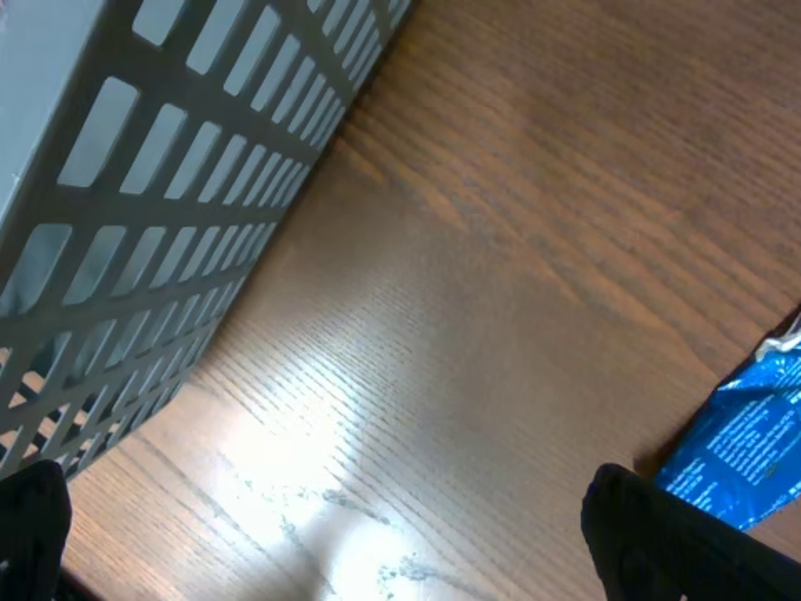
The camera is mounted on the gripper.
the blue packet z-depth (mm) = 276
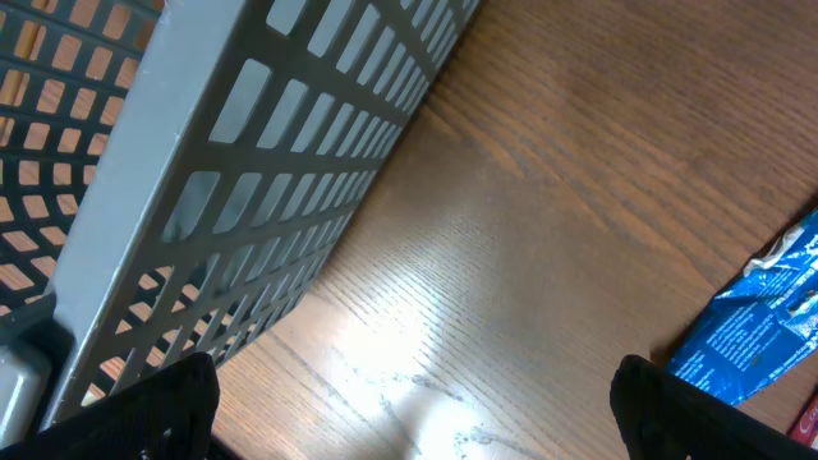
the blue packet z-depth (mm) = 275
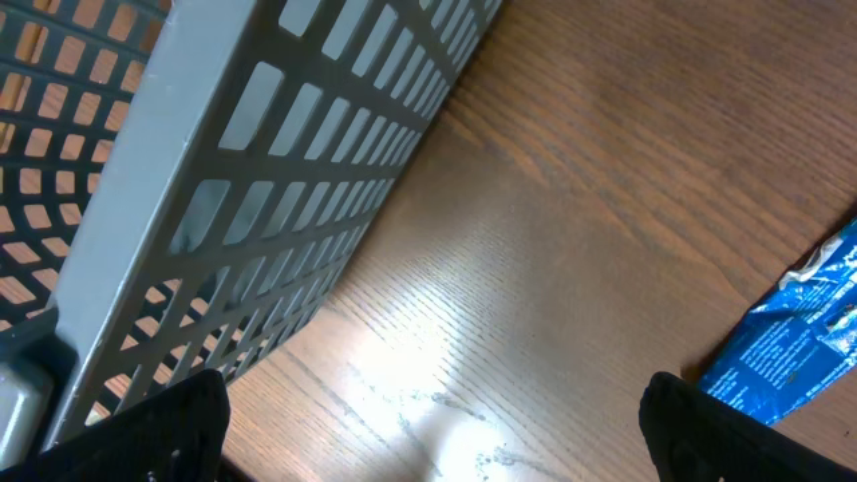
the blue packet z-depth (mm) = 274
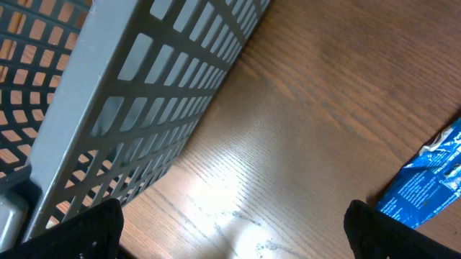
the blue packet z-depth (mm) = 274
